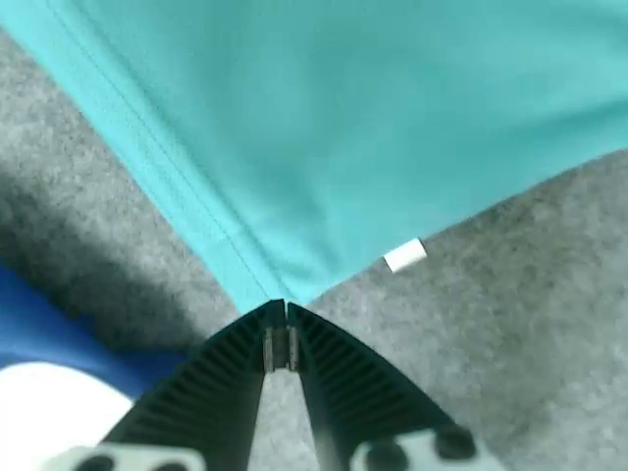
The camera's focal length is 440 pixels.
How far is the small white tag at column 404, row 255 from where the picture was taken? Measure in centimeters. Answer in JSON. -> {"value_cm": 16.9}
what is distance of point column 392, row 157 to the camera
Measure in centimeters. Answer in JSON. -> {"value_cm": 15.2}
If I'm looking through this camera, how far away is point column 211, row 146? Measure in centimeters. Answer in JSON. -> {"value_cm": 14.6}
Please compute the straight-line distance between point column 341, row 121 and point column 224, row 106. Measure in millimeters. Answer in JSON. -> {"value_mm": 38}
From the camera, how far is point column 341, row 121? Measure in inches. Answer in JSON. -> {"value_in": 5.7}
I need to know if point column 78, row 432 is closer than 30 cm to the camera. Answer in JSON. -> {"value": true}
